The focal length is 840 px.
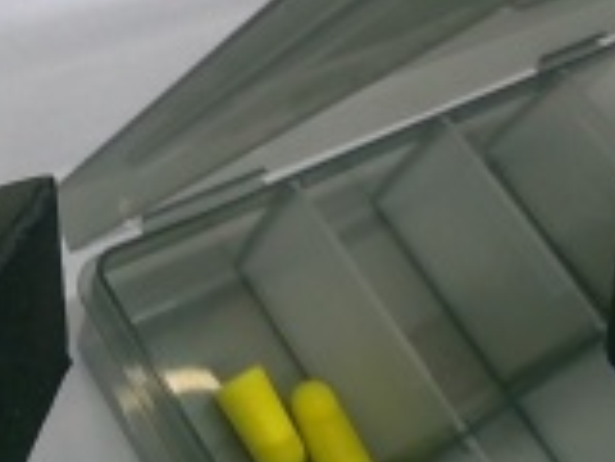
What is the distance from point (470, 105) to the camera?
22.4 centimetres

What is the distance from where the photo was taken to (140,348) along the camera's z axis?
15.3 centimetres

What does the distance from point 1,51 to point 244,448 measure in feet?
0.405

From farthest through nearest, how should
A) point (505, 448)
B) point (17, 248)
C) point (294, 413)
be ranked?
point (505, 448)
point (294, 413)
point (17, 248)

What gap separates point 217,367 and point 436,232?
69mm

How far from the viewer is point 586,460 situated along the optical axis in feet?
0.699

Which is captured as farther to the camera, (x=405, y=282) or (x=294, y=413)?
(x=405, y=282)

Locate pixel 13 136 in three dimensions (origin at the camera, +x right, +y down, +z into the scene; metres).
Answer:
(-0.076, -0.024, 0.210)

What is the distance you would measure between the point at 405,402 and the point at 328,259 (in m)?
0.034

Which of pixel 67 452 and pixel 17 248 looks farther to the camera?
pixel 67 452

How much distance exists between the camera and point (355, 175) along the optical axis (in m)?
0.221

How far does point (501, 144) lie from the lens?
262 mm

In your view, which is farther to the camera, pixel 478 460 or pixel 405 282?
pixel 405 282

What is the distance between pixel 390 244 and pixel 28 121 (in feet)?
0.341

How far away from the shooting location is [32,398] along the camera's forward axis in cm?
8.9

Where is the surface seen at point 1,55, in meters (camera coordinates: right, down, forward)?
(-0.083, -0.047, 0.221)

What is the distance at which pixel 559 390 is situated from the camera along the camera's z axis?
0.211 m

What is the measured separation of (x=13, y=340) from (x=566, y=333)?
15.1cm

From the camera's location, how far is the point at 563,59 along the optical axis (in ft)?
0.833

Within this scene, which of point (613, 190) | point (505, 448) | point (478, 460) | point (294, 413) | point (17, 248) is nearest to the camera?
point (17, 248)

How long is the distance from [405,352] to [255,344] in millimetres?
47

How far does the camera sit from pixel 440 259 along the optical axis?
0.229 meters

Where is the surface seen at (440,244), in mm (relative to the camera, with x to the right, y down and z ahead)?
(35, 4, 226)
